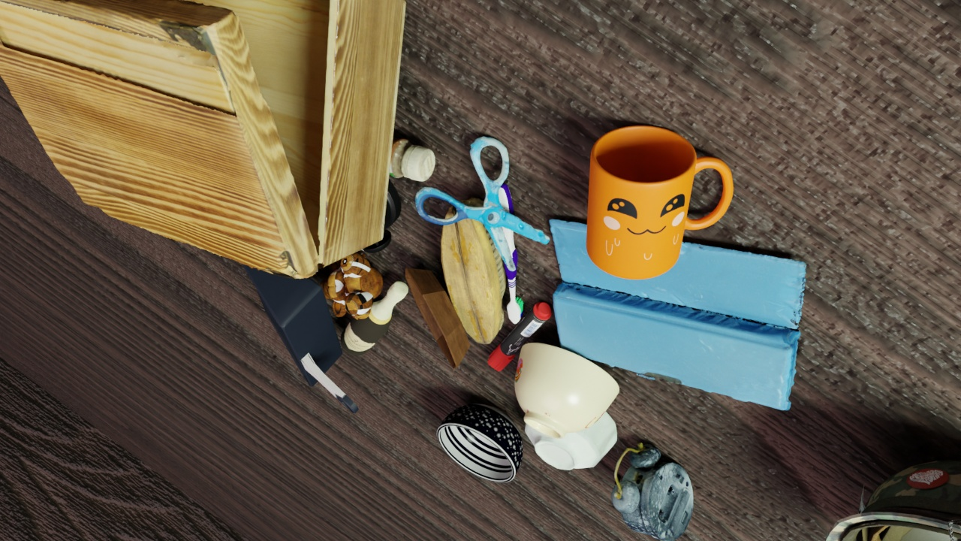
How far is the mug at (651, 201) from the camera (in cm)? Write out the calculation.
Endpoints: (645, 125), (645, 279)
True span ~ 12.2 cm
Span in the image = 279 - 125 = 154 px
Focal length ~ 690 px
Distance = focal length * true span / span in the image = 690 * 12.2 / 154 = 54.7 cm
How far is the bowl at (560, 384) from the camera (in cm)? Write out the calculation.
Endpoints: (514, 389), (619, 389)
True span ~ 11.5 cm
Span in the image = 619 - 514 = 105 px
Distance = focal length * true span / span in the image = 690 * 11.5 / 105 = 75.6 cm
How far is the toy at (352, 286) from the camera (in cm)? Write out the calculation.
Endpoints: (354, 253), (354, 319)
True span ~ 8.3 cm
Span in the image = 319 - 253 = 66 px
Distance = focal length * true span / span in the image = 690 * 8.3 / 66 = 86.8 cm
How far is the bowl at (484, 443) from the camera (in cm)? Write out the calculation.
Endpoints: (438, 439), (522, 439)
True span ~ 11.5 cm
Span in the image = 522 - 438 = 84 px
Distance = focal length * true span / span in the image = 690 * 11.5 / 84 = 94.5 cm
